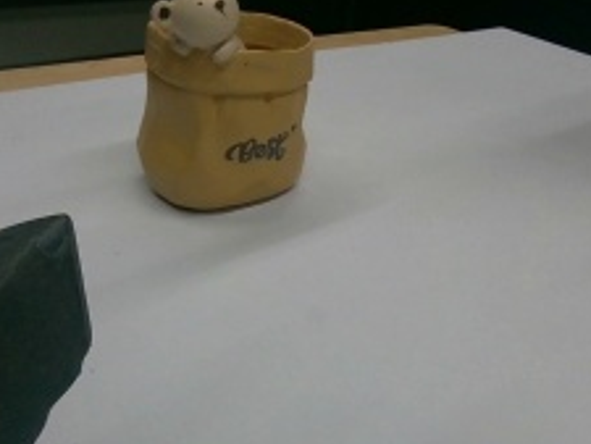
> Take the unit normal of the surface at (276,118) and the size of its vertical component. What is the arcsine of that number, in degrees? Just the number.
1
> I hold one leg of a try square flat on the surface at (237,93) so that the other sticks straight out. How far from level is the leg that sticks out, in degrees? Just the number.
1
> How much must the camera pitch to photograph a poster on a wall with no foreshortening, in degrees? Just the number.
32
